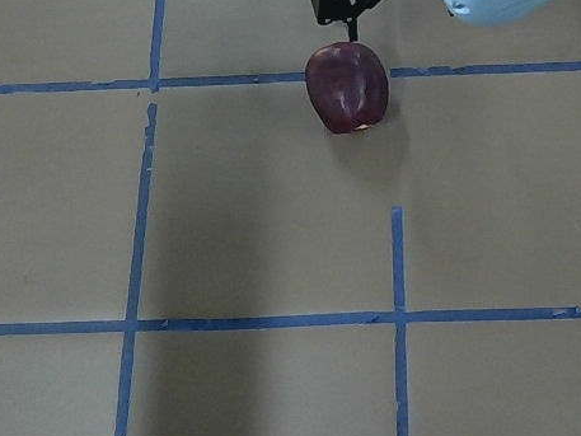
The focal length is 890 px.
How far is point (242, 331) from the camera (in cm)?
78.8
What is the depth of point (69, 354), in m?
0.789
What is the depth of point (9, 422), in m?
0.767
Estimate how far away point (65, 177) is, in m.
0.860
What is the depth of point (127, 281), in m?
0.810
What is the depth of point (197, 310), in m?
0.798
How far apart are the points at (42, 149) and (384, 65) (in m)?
0.345
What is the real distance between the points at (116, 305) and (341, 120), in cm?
26.3
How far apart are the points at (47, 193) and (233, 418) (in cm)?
28.2
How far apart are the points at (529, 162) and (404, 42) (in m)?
0.174
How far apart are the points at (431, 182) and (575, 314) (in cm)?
17.4
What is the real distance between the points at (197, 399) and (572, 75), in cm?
45.8
